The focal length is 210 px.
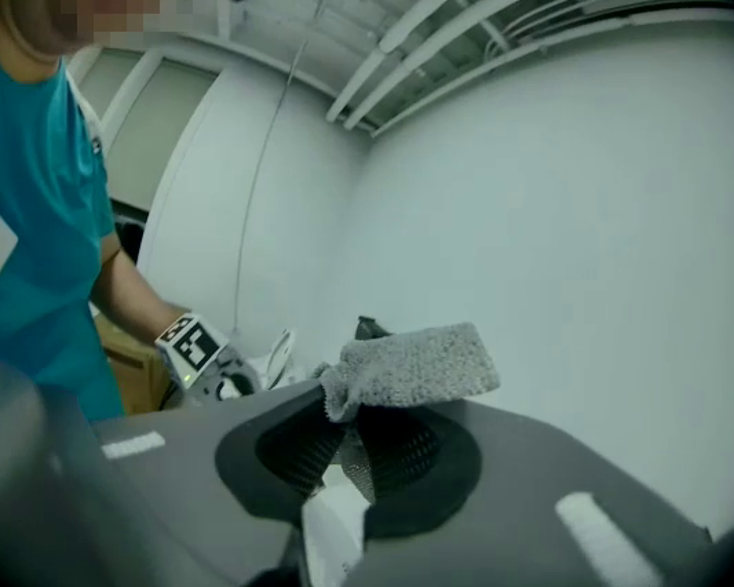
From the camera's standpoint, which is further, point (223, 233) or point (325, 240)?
point (325, 240)

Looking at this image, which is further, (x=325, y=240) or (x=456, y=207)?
(x=325, y=240)

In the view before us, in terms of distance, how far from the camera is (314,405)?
83 mm

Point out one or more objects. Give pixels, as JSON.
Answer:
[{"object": "cloth", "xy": [412, 365]}]

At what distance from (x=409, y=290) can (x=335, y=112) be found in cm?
167.8

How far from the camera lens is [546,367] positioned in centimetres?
42.2

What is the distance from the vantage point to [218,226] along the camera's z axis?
138.5cm

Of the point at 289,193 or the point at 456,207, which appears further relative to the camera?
the point at 289,193

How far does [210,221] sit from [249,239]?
360 mm

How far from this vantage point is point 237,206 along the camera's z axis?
1.41m

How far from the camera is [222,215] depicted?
1.38 metres

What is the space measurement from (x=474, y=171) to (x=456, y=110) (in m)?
0.54

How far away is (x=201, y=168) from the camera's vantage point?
1197 millimetres

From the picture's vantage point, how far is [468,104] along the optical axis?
0.80 m

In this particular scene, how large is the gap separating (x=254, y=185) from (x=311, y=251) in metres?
0.75

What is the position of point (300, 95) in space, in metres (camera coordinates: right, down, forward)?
(-0.598, -1.787, 1.353)

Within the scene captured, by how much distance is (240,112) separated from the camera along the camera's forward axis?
118.5 cm

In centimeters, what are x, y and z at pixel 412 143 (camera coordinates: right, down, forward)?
(31.1, -99.0, 116.5)
